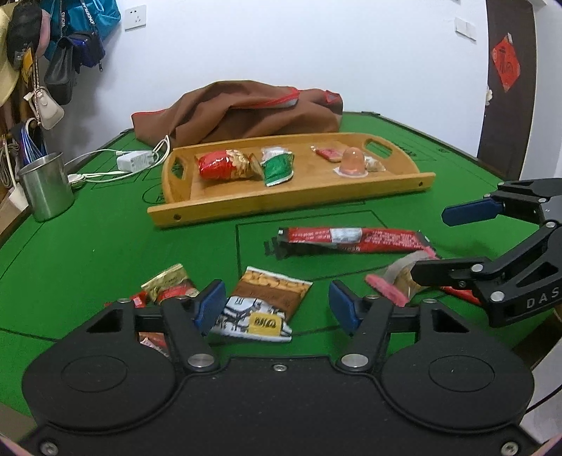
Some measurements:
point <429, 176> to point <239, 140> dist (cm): 34.1
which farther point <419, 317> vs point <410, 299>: point <410, 299>
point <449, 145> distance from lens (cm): 58.7
